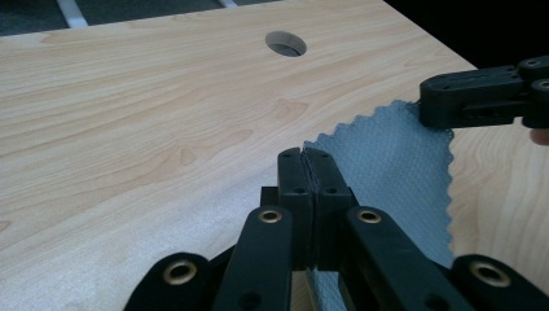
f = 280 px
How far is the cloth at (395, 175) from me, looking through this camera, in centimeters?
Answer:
Approx. 15.4 cm.
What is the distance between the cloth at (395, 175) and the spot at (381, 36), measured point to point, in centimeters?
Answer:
Approx. 30.9 cm.
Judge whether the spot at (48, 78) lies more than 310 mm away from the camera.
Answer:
No.
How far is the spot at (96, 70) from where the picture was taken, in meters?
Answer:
Approx. 0.238 m.
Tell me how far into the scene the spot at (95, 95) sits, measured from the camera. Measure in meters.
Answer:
Approx. 0.223 m.
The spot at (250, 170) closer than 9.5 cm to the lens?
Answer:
No.
